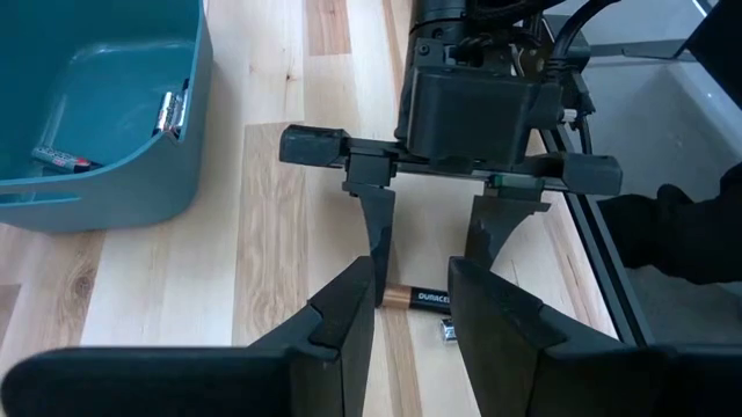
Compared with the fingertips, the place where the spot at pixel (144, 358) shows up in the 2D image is lower.
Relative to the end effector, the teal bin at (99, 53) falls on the left.
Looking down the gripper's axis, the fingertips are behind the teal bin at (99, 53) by 24.9 cm.
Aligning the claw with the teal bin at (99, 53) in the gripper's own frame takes 24.8 cm to the left and 7.4 cm up.
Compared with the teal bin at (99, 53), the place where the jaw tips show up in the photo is lower.
